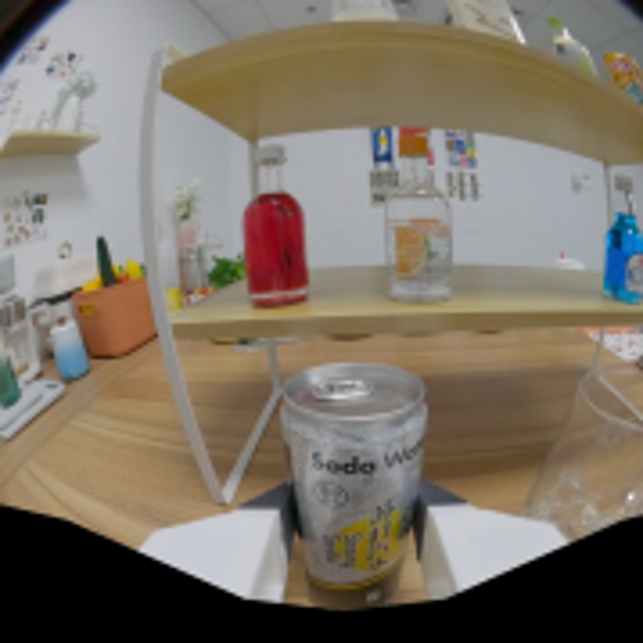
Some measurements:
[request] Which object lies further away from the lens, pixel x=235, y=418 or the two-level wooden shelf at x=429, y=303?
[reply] pixel x=235, y=418
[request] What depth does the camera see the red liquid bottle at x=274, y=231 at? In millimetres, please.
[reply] 172 millimetres
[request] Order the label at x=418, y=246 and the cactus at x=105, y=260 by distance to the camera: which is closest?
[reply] the label
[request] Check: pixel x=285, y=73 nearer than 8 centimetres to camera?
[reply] no
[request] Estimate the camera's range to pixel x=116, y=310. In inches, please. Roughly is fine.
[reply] 21 inches
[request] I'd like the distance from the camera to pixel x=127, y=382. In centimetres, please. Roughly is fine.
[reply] 45 centimetres
